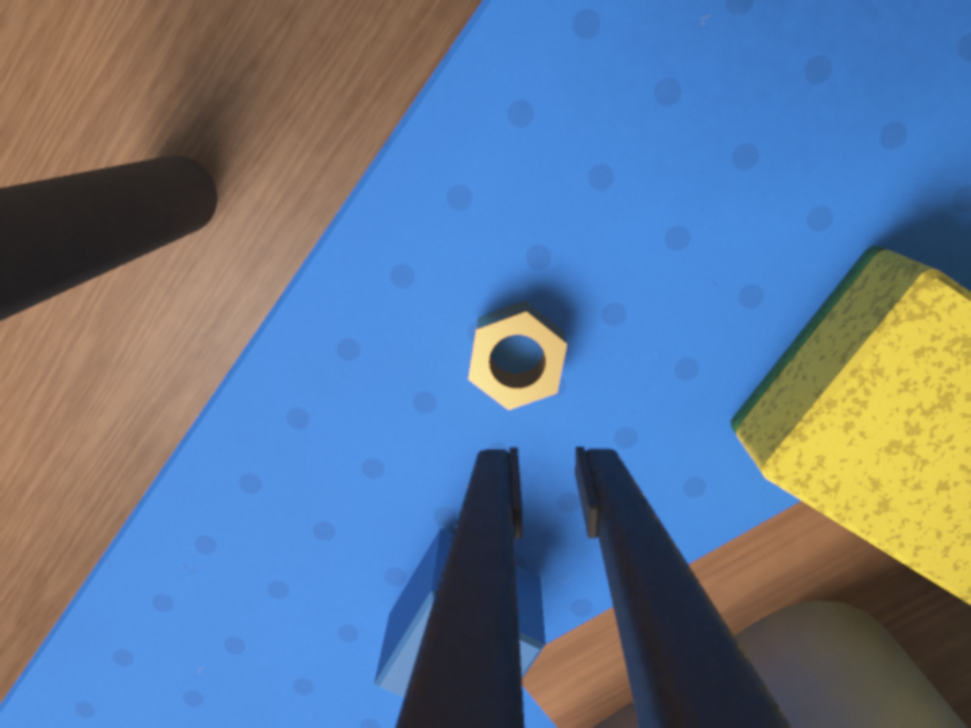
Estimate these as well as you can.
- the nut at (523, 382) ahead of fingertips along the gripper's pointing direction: 8.9 centimetres.
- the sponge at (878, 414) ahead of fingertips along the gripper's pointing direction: 6.1 centimetres.
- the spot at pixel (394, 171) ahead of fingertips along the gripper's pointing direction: 10.1 centimetres.
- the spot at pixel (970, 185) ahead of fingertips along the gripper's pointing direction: 9.8 centimetres.
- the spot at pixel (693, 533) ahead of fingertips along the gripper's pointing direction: 9.5 centimetres.
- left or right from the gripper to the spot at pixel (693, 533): Right.
